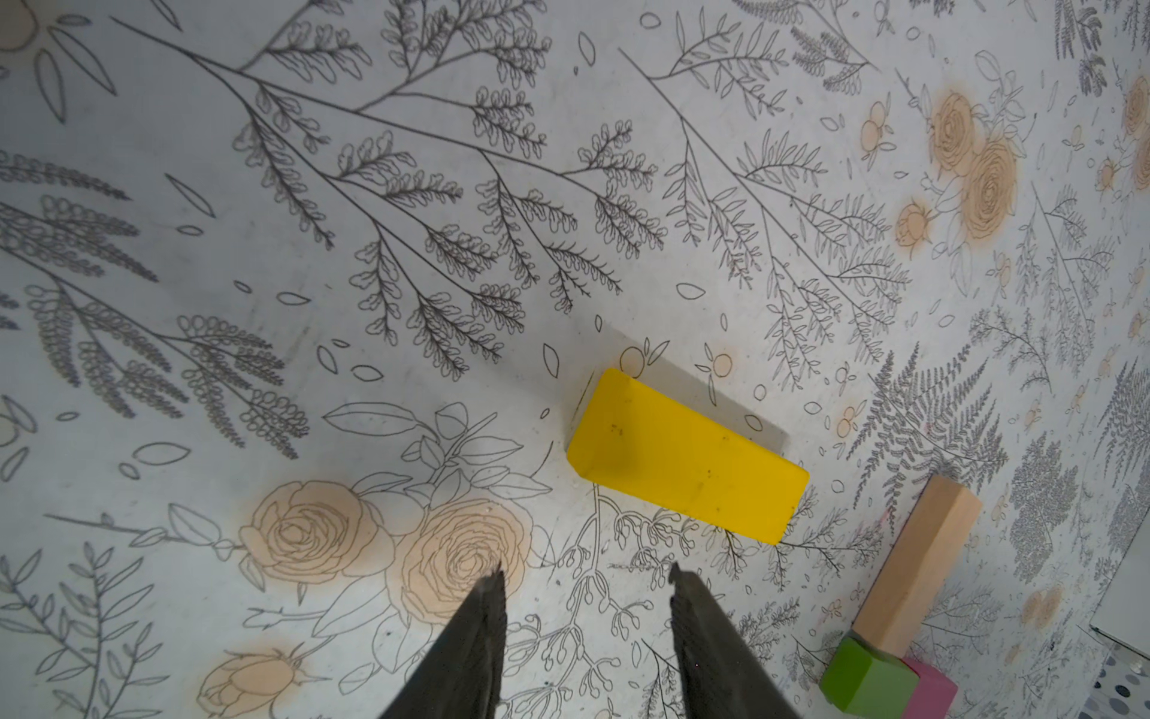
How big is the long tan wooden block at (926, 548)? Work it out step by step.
Physical size ~ 8.7 cm
Opposite edges: (875, 647), (960, 485)
Size in pixels = sqrt((960 - 875)**2 + (647 - 485)**2) = 183 px
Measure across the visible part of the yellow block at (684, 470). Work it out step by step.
Physical size ~ 2.8 cm
Opposite edges: (667, 507), (709, 419)
Size in pixels = sqrt((709 - 667)**2 + (507 - 419)**2) = 98 px
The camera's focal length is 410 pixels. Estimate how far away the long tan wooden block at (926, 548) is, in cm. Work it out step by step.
Distance from the camera = focal length * physical size / size in pixels = 410 * 8.7 / 183 = 19.5 cm
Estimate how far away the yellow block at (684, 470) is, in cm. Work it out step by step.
Distance from the camera = focal length * physical size / size in pixels = 410 * 2.8 / 98 = 11.7 cm
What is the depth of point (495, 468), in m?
0.115
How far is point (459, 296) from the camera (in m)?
0.102
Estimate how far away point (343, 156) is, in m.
0.087
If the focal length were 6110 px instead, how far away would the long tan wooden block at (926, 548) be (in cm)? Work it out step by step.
Distance from the camera = focal length * physical size / size in pixels = 6110 * 8.7 / 183 = 290.5 cm
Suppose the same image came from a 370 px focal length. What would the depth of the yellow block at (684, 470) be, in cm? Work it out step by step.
Distance from the camera = focal length * physical size / size in pixels = 370 * 2.8 / 98 = 10.6 cm
